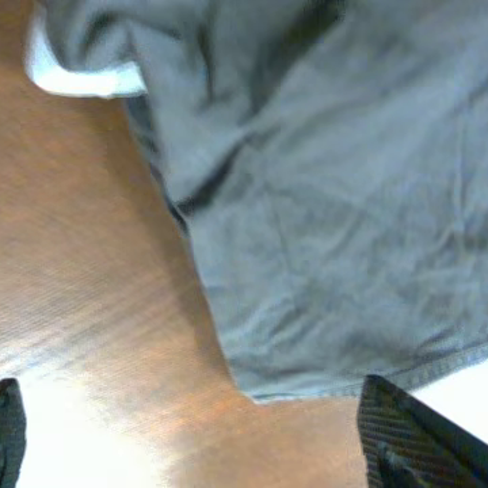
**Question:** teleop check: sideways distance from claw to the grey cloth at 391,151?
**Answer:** right 10.3 centimetres

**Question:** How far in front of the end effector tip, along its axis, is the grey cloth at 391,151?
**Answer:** 15.6 centimetres

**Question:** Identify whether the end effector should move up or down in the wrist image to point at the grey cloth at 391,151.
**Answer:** up

